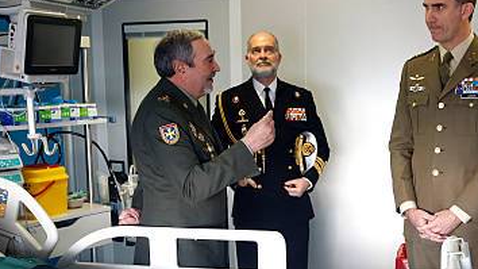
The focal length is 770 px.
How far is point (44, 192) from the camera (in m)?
3.770
